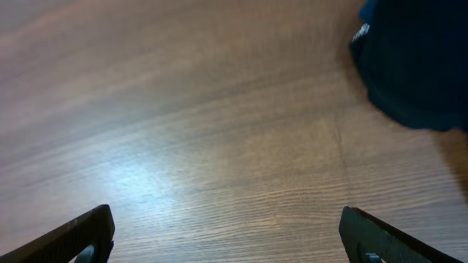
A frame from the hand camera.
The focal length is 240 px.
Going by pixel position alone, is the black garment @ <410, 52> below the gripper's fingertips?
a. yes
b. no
b. no

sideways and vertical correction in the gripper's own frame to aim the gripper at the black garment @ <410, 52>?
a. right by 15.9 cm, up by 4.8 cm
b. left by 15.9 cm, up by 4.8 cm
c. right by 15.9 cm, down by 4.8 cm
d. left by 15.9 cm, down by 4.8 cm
a. right by 15.9 cm, up by 4.8 cm

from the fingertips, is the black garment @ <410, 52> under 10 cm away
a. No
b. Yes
a. No

